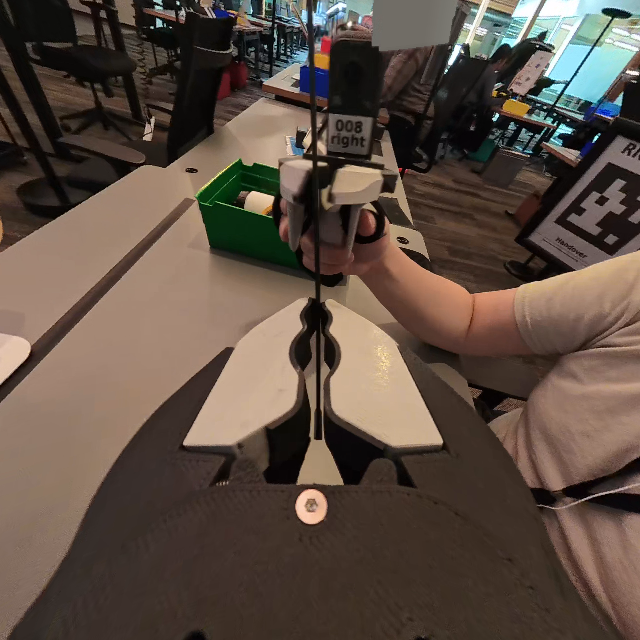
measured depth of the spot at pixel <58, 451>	26.6 cm
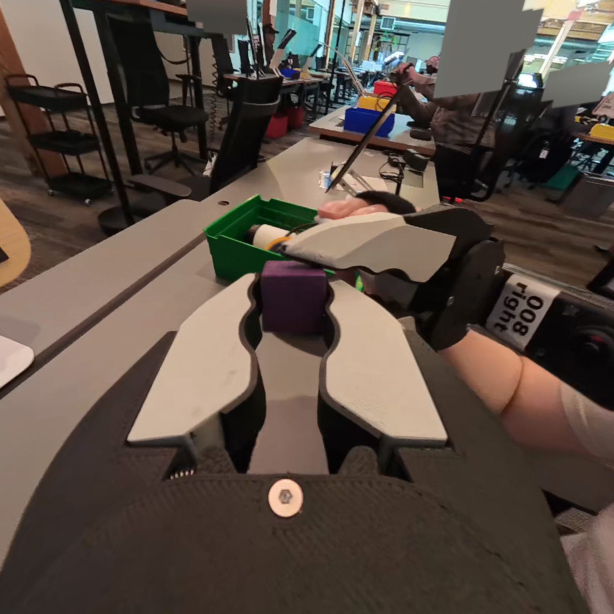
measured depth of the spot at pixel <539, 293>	16.7 cm
